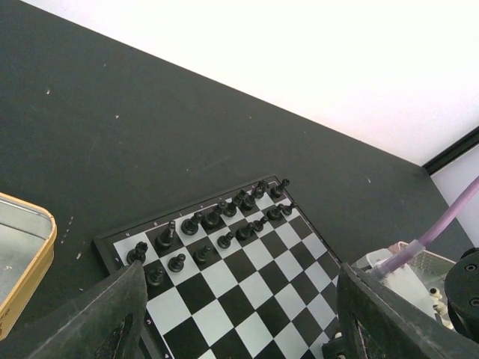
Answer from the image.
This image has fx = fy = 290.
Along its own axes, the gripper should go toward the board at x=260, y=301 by 1.8 cm to the right and 18.2 cm down.
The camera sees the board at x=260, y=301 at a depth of 31.7 cm.
